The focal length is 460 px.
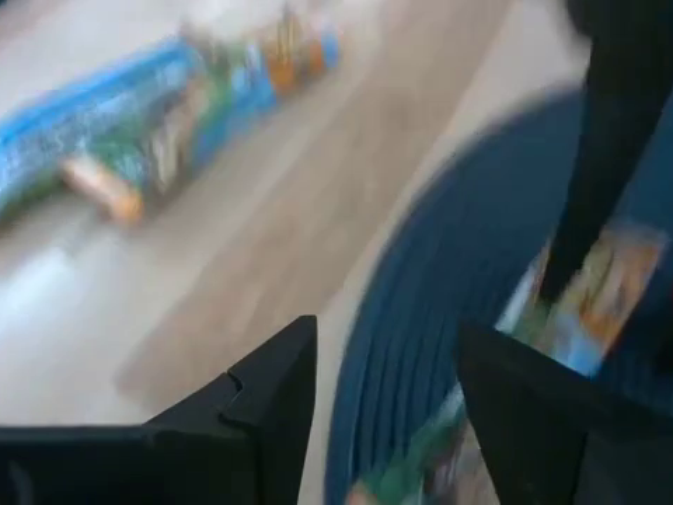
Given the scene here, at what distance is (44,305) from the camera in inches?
6.37

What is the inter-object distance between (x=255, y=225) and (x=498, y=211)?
0.095m

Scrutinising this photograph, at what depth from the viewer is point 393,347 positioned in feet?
0.501

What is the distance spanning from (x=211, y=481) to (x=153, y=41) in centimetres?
23.9

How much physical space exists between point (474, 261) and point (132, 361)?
124 millimetres

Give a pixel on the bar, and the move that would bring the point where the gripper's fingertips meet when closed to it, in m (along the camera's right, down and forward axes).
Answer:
[596, 303], offset (0.068, -0.003, 0.031)

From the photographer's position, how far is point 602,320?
0.458 ft

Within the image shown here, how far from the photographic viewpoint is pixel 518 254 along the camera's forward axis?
0.168 metres

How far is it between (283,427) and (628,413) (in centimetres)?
5.0

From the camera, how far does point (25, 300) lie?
0.163 meters

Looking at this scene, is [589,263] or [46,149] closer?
[589,263]

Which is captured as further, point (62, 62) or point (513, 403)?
point (62, 62)

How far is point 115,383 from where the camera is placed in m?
0.148

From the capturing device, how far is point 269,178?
0.616 feet

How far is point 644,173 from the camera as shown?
0.186 m

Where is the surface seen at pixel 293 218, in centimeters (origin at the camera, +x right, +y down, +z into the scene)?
(-1.6, -1.3, 17.8)

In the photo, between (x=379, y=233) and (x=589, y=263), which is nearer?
(x=589, y=263)

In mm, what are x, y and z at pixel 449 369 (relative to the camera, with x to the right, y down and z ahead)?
(37, 38, 148)
